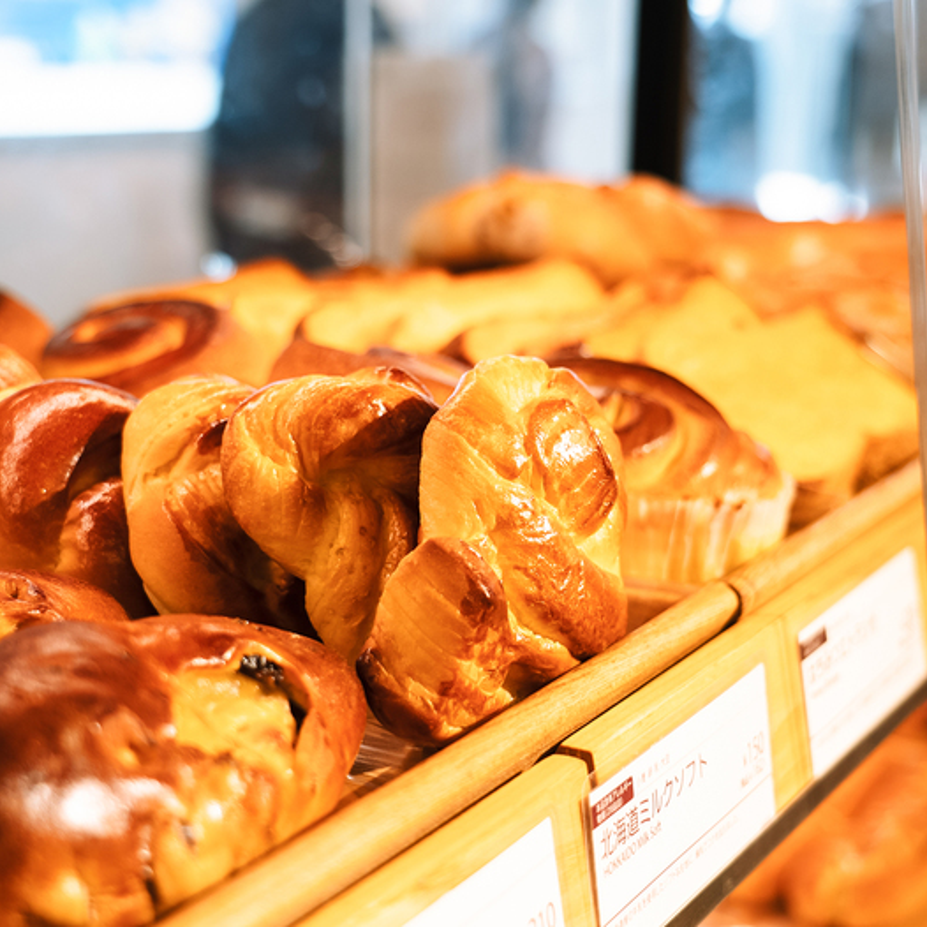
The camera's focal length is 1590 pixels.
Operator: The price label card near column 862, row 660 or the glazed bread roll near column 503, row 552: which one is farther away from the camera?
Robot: The price label card.
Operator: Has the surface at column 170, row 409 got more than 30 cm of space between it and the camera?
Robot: Yes.
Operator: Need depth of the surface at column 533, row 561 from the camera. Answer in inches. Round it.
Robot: 16 in.
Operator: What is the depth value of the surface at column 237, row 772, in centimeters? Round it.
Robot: 34 cm.
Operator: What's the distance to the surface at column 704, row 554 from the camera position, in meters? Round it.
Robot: 0.52 m.
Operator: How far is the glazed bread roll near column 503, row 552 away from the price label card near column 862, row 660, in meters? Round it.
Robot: 0.19 m.
